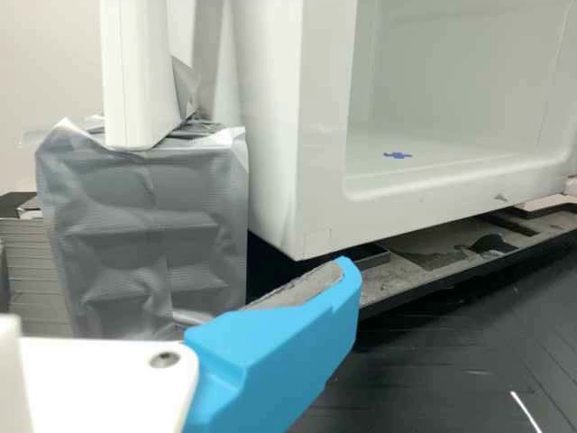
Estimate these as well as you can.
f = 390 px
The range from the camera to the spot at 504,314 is 25.3 cm.
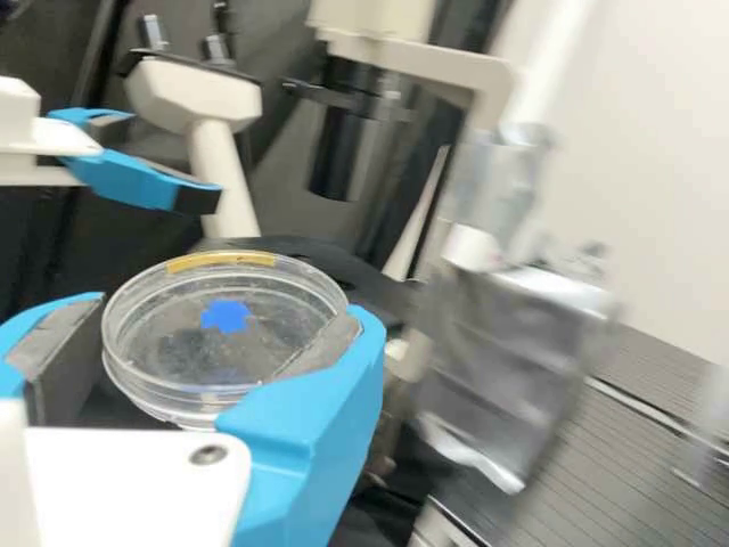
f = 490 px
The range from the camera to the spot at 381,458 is 32.5 cm.
